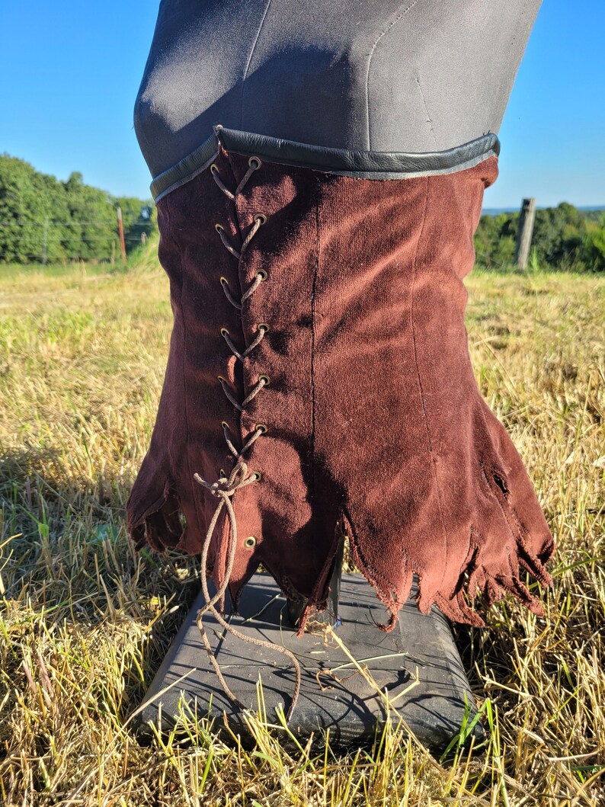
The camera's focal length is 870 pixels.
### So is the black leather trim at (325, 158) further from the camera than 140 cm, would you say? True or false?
false

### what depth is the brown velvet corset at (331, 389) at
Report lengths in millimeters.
It's about 724 mm away.

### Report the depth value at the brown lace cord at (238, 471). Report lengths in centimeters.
It's about 74.3 cm away.

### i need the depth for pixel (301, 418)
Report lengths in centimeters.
73.2 cm, roughly.

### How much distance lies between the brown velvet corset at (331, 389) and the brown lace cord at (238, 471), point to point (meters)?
approx 0.107 m

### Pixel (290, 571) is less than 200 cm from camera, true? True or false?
true

